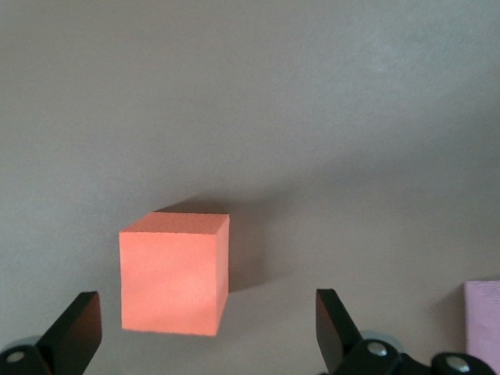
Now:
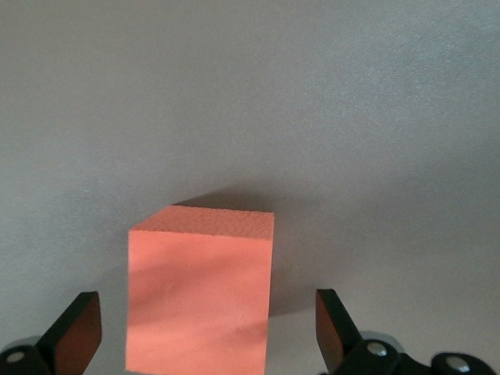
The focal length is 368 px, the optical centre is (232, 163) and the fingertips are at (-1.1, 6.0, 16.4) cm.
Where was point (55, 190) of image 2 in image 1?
[65, 205]
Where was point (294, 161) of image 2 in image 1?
[243, 174]
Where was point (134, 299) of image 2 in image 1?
[126, 283]
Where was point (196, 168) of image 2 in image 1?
[170, 183]
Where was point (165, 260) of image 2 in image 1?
[143, 252]
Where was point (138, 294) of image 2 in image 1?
[128, 279]
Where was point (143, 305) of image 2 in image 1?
[132, 287]
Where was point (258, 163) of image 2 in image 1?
[216, 177]
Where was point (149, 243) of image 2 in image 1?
[133, 241]
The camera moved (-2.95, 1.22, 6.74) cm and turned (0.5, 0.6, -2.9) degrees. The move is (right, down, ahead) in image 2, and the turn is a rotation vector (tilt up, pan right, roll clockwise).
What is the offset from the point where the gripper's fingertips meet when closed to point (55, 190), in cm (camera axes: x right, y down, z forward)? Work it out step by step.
In image 1: (65, 205)
Lens distortion: small, but the shift is too small to rely on once the turn is undone
Depth by eye ≈ 21.8 cm
Right of the camera = (x − centre x) × depth / focal length = (55 − 232) × 21.8 / 368 = -10.5 cm
Down from the camera = (y − centre y) × depth / focal length = (190 − 163) × 21.8 / 368 = 1.6 cm
Offset = (right, down, depth) − fingertips = (-10.5, 1.6, 21.8) − (-1.1, 6.0, 16.4) = (-9.4, -4.4, 5.4) cm
If I closed now, would that point be between the fingertips? no
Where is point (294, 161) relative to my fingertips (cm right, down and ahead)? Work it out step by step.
In image 1: (243, 174)
Lens distortion: small
With the camera's turn undone = (243, 174) rotated by (-0.5, -0.6, 2.9) degrees = (238, 178)
Parallax in x = 238 − 294 = -56 px
Pixels from centre = 238 − 232 = 6 px
Depth = (focal length × move right − pixels from centre × move ahead) / parallax = (368 × (-2.95) − 6 × 6.74) / (-56) = (-1085.6 − 40.44) / (-56) = -1126.04 / (-56) = 20.1 cm
Right of the camera = (x − centre x) × depth / focal length = (294 − 232) × 20.1 / 368 = 3.4 cm
Down from the camera = (y − centre y) × depth / focal length = (161 − 163) × 20.1 / 368 = -0.1 cm
Offset = (right, down, depth) − fingertips = (3.4, -0.1, 20.1) − (-1.1, 6.0, 16.4) = (4.5, -6.1, 3.7) cm
If I closed now, would that point be between the fingertips? no
